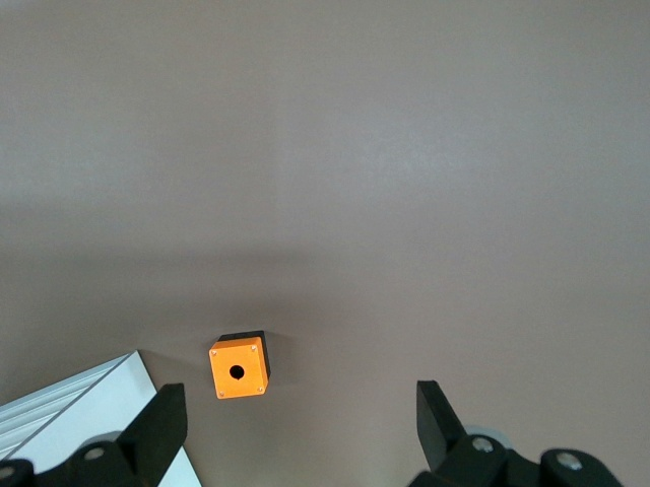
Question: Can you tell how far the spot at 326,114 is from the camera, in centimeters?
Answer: That's 58.9 centimeters.

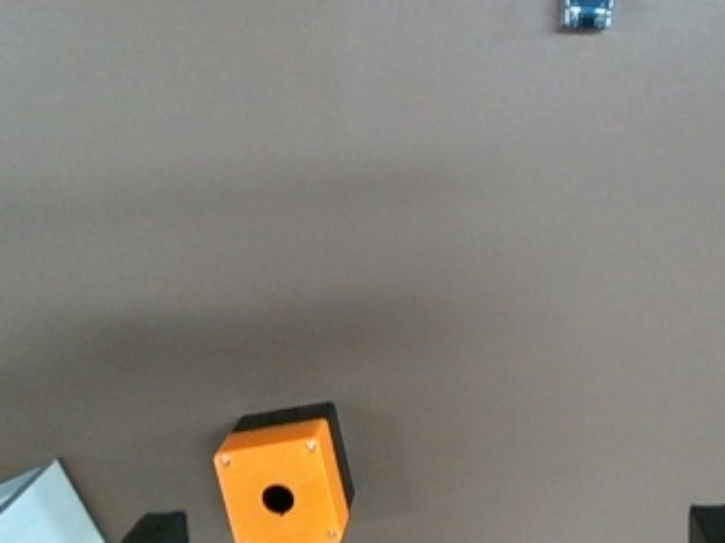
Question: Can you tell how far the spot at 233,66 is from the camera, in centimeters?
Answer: That's 59.3 centimeters.

